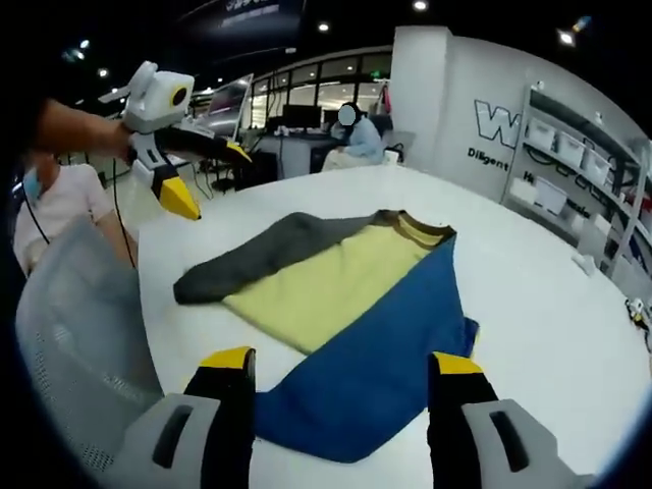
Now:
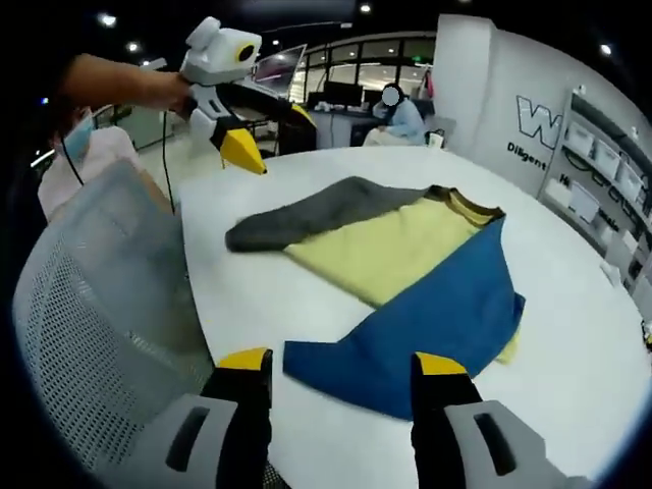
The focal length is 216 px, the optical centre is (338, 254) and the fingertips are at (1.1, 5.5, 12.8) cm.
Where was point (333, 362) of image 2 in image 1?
[268, 409]
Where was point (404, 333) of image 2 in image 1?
[337, 379]
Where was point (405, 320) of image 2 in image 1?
[338, 365]
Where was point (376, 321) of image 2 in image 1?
[309, 367]
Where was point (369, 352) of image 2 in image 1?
[302, 401]
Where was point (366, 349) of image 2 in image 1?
[298, 398]
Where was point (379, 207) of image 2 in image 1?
[319, 244]
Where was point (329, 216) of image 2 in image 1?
[265, 261]
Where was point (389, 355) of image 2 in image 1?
[322, 401]
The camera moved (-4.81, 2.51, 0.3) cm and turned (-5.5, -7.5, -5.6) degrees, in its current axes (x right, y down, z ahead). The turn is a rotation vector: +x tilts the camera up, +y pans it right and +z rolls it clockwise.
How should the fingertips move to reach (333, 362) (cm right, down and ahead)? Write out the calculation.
Same point in image 1: (268, 409)
Lens distortion: too large to triangulate
Depth ~ 15.6 cm
Right of the camera ~ -0.4 cm
Down from the camera ~ 8.5 cm
Offset = (right, down, depth) - fingertips = (-0.4, 8.5, 15.6) - (1.1, 5.5, 12.8) = (-1.5, 3.0, 2.8) cm
Between the fingers? no
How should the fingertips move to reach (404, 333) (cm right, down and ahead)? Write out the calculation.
Same point in image 1: (337, 379)
Lens distortion: too large to triangulate
Depth ~ 17.6 cm
Right of the camera ~ 5.9 cm
Down from the camera ~ 7.0 cm
Offset = (right, down, depth) - fingertips = (5.9, 7.0, 17.6) - (1.1, 5.5, 12.8) = (4.8, 1.5, 4.8) cm
Between the fingers? no
